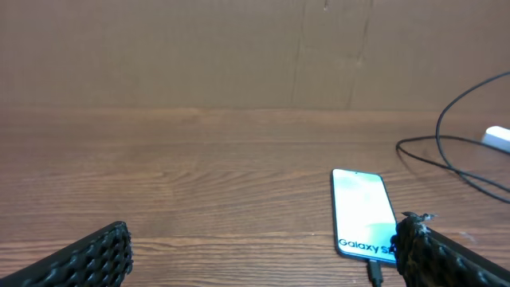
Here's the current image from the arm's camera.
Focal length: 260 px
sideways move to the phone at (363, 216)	Right by 5.4 in
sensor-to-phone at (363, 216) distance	12.8 in
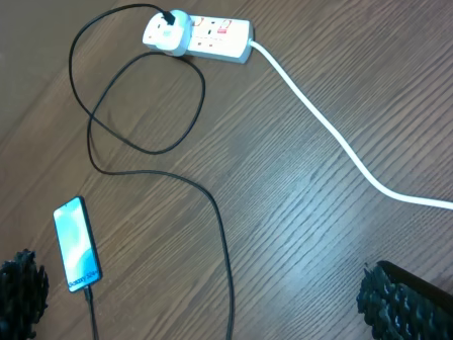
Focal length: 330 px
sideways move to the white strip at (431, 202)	Right by 10.0 in
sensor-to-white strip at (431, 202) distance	14.9 in
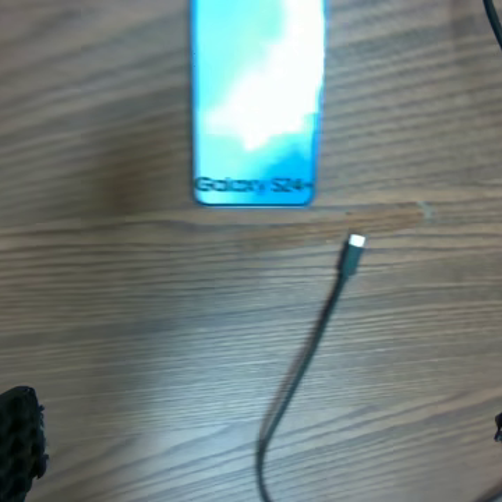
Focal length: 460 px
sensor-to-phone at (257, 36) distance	10.1 in
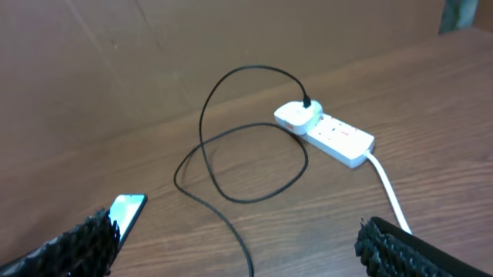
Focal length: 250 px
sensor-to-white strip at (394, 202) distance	12.9 in
